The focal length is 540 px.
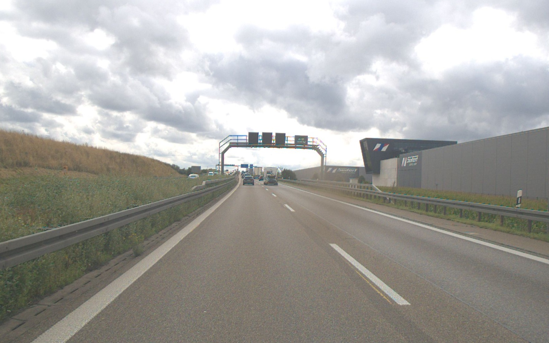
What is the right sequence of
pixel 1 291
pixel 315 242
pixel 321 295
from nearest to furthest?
pixel 1 291 < pixel 321 295 < pixel 315 242

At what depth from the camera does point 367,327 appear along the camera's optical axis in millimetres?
5560

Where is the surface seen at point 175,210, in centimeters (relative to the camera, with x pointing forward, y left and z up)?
(1782, 330, -124)

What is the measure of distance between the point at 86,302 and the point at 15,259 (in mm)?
1054

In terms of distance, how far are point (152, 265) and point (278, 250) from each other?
3073 mm

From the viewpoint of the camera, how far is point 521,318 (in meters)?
6.06

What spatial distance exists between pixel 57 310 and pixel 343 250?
6767mm

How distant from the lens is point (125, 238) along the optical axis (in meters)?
11.1

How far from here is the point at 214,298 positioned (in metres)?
6.83

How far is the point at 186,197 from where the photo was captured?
20583mm

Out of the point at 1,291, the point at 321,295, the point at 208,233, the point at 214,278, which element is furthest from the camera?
the point at 208,233

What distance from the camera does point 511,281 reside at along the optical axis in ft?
27.3

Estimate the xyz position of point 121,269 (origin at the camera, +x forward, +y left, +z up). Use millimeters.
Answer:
(8905, 2540, -1554)

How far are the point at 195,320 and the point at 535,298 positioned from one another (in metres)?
4.53

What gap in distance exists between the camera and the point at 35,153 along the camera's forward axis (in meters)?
64.4

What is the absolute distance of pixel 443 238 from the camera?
14.4 metres

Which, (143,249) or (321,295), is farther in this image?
(143,249)

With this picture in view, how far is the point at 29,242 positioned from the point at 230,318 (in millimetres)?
2454

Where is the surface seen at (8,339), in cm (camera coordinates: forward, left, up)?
(519, 258, -156)

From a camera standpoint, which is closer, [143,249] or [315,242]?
[143,249]

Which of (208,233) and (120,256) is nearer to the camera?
(120,256)

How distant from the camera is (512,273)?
29.9 feet

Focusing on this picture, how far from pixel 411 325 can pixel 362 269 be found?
11.5 feet
